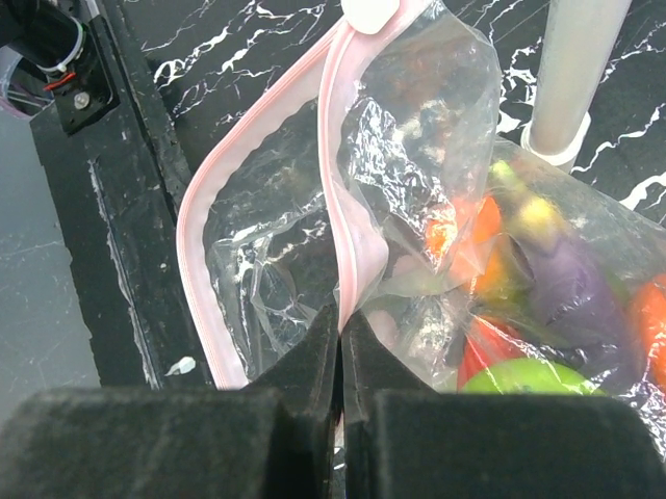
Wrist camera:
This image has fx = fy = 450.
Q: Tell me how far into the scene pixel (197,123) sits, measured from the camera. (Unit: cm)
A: 42
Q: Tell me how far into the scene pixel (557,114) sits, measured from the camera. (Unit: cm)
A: 22
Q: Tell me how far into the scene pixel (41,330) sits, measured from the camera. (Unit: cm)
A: 44
